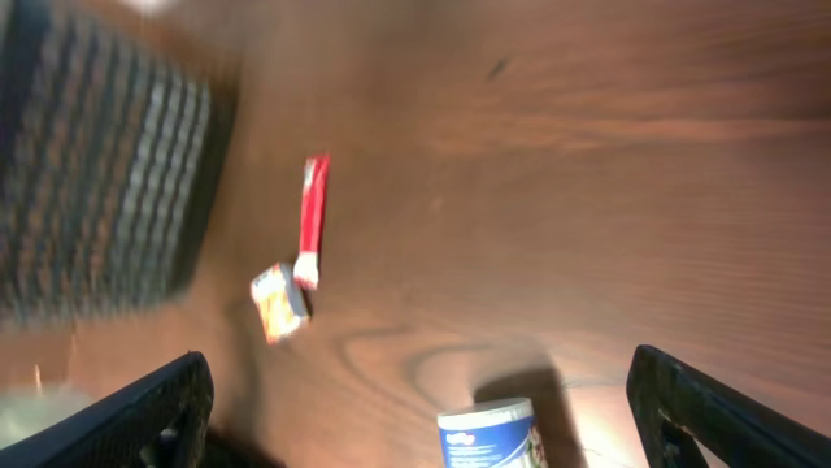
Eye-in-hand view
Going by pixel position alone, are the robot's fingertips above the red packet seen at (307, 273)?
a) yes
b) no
b

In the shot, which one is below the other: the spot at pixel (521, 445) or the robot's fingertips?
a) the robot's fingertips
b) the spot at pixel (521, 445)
b

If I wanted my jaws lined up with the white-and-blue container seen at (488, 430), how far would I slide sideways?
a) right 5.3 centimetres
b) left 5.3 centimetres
a

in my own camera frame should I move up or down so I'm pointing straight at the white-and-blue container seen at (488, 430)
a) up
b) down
b

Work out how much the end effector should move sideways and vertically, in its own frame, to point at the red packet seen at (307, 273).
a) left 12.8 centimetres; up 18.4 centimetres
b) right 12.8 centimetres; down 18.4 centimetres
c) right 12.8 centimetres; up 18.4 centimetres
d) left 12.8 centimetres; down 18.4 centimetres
d

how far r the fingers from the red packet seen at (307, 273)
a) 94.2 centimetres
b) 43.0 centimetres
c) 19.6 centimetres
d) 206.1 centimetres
b

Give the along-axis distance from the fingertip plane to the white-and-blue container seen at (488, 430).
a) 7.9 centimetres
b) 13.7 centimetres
b

